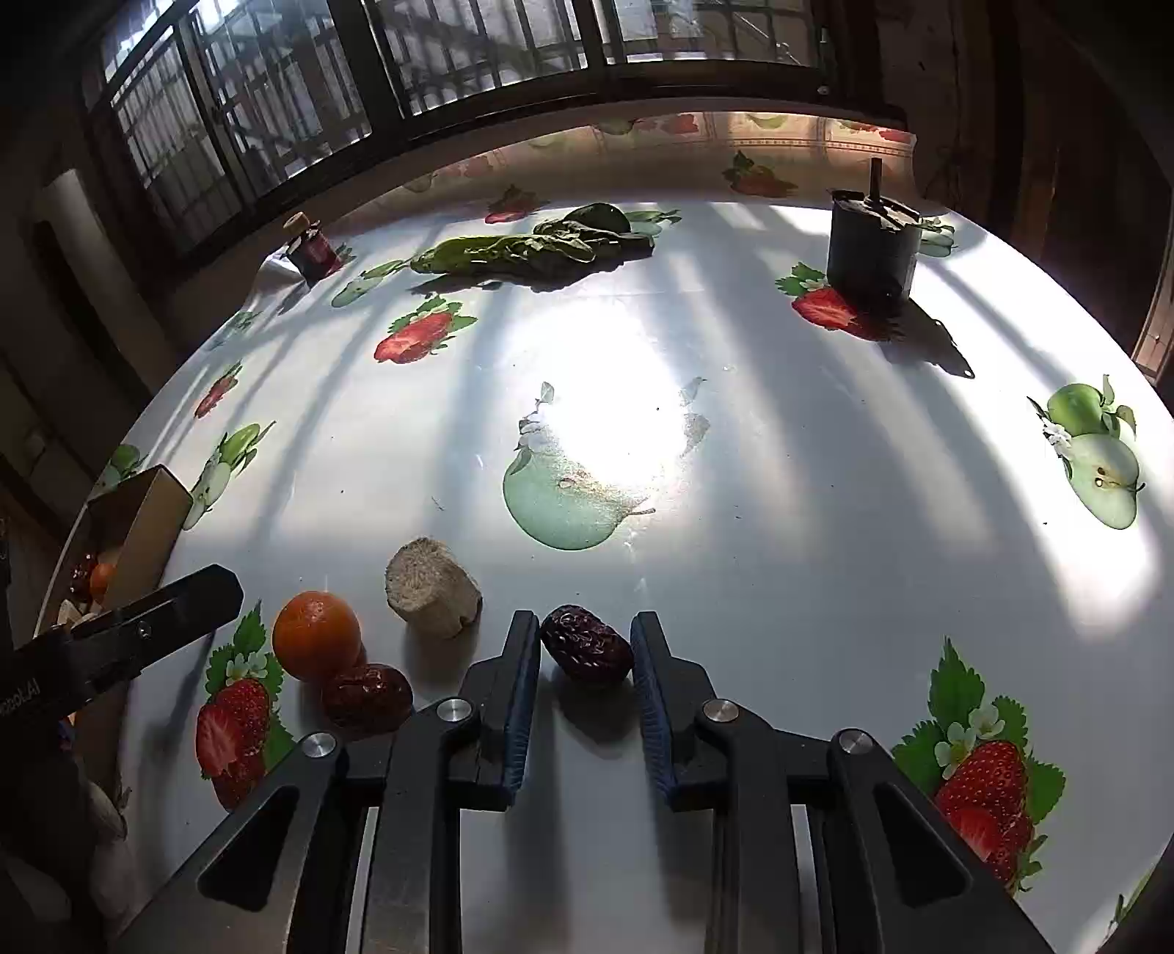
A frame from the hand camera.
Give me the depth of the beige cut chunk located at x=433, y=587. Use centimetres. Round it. 12 centimetres.
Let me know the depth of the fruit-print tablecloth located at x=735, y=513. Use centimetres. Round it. 14 centimetres.
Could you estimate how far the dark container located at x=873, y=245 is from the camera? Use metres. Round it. 0.17 metres.
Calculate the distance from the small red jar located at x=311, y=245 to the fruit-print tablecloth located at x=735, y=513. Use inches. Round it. 23 inches.
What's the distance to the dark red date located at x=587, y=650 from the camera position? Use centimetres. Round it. 11 centimetres.
